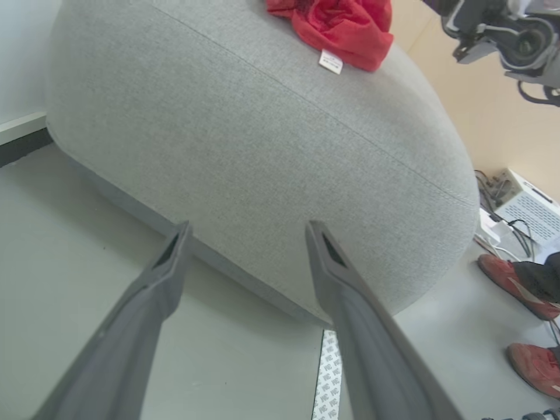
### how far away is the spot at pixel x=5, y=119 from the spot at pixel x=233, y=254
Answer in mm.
Around 389 millimetres, point to point.

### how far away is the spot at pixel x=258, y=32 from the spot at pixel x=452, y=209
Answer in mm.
Around 272 millimetres, point to point.

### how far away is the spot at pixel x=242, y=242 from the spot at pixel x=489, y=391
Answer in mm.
Around 630 millimetres, point to point.

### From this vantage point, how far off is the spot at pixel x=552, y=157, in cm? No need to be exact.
131 centimetres or so.

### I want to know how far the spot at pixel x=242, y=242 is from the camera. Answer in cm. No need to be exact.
That's 34 centimetres.

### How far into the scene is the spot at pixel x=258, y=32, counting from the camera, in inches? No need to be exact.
Depth: 12 inches.

